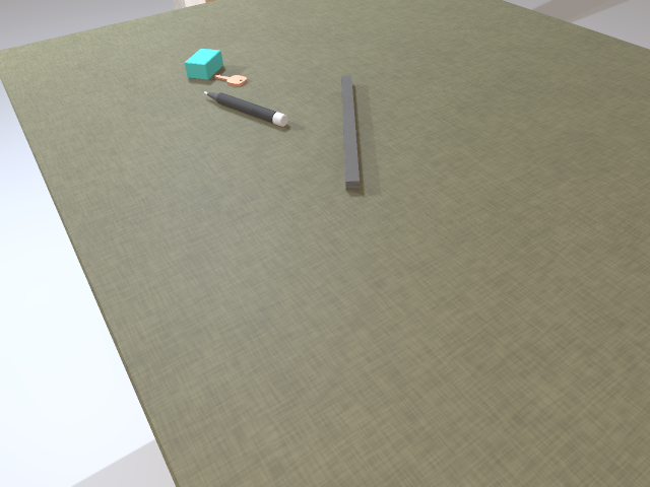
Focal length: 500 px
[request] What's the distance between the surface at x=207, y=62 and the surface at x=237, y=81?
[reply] 0.047 m
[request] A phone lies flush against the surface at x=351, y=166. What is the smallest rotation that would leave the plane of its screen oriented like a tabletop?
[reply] 0°
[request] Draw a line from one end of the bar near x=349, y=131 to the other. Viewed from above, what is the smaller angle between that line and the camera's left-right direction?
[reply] 90°
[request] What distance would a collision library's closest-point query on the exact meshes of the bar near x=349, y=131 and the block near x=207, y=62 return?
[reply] 0.172 m
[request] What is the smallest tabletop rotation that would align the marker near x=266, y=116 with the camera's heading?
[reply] 52°
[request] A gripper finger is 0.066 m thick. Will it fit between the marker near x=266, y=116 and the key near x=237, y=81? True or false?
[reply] false
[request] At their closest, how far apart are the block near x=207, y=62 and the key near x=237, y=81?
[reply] 0.005 m
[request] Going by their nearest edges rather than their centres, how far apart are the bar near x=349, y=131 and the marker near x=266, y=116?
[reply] 0.062 m
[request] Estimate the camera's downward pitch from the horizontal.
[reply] 43°
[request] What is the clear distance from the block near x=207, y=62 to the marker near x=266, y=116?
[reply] 0.047 m
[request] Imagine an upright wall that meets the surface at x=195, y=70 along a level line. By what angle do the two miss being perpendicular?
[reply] 90°
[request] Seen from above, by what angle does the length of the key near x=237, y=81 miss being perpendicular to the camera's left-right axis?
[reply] 61°
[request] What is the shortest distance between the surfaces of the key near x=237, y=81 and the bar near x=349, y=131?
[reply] 0.123 m
